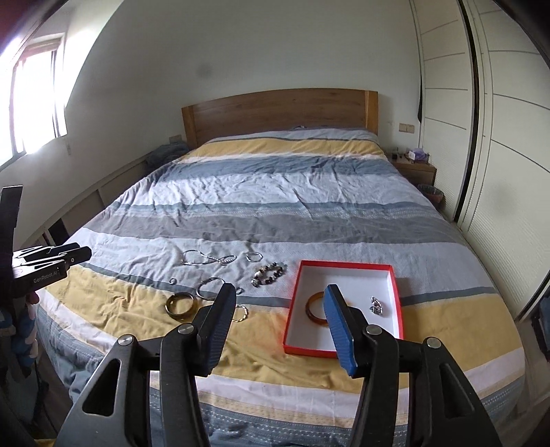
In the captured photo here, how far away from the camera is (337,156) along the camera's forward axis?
1.309 m

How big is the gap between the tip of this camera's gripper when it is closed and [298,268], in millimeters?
369

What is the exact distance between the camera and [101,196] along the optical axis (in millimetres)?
1339

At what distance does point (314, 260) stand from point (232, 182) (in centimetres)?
73.0

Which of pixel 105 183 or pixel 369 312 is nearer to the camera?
pixel 369 312

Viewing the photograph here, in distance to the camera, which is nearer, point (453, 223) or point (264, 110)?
point (453, 223)

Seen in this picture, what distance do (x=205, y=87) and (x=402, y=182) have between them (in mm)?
1907

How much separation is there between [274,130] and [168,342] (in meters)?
1.963

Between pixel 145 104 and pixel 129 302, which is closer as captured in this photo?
pixel 129 302

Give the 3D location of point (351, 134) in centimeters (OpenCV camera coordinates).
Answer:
(55.8, -78.2, 146.2)

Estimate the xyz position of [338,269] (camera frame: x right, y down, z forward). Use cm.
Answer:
(12.9, 7.7, 45.6)

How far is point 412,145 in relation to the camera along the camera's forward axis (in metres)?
1.686

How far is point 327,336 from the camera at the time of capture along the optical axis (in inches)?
13.61

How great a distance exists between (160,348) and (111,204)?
4.135 feet

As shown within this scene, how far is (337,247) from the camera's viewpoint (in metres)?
0.535

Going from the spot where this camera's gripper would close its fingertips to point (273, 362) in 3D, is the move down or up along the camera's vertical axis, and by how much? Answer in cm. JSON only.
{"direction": "down", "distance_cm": 18.0}

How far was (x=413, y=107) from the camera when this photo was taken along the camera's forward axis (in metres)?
1.466

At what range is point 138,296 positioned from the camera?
43.6 cm

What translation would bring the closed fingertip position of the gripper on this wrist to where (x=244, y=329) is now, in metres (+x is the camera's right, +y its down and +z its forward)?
(-0.069, 0.145, 0.243)

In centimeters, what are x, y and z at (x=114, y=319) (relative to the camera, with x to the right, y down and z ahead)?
(-40.4, 20.8, 36.9)

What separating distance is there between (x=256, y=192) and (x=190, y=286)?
0.540 metres

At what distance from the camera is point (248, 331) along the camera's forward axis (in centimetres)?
36.7

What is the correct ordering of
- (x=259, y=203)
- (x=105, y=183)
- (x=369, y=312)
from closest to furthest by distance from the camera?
(x=369, y=312) < (x=259, y=203) < (x=105, y=183)

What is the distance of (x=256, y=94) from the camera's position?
1601mm

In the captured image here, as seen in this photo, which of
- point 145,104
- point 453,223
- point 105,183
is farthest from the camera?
point 145,104

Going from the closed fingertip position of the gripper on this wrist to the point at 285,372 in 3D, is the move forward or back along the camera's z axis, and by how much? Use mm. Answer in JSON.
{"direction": "forward", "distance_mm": 164}

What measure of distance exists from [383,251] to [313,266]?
0.200m
